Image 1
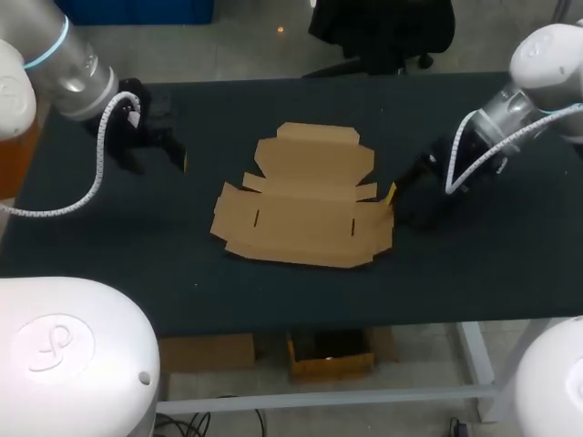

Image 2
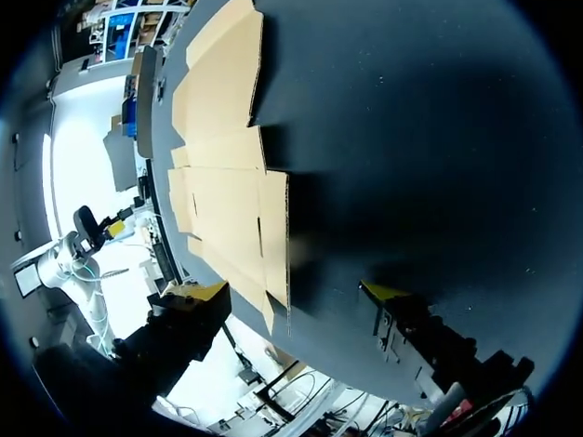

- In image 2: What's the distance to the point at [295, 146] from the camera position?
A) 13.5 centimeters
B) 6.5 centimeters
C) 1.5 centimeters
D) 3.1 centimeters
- A)
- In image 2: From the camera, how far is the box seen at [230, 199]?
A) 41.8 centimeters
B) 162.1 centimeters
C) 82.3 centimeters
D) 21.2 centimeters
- D)
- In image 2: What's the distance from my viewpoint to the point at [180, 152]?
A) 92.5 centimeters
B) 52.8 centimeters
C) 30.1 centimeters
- C)
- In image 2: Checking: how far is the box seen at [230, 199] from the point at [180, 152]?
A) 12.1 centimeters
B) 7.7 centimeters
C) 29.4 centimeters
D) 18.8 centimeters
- D)
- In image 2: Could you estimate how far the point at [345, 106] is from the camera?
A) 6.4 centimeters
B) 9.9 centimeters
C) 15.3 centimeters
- B)
